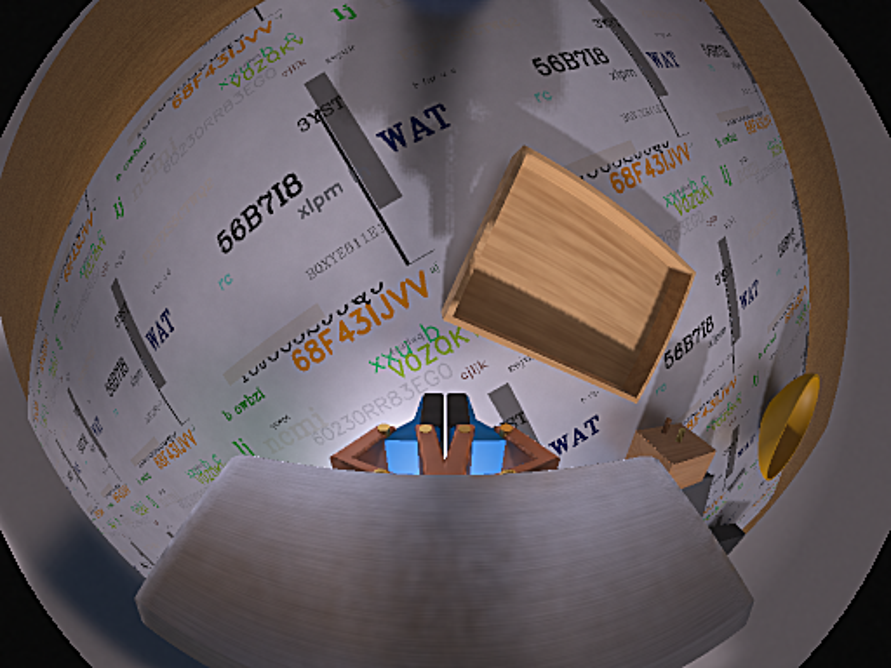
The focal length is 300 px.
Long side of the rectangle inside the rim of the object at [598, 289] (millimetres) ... 147 mm
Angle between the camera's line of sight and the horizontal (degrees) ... 75 deg
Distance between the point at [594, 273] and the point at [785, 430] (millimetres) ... 497 mm
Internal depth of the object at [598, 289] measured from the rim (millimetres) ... 20 mm
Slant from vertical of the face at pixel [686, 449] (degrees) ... 3 deg
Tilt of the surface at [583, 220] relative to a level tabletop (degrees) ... 0 deg
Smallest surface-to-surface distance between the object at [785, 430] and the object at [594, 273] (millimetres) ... 278 mm
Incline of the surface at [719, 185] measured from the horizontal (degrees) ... 0 deg
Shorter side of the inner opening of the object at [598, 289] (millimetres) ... 101 mm
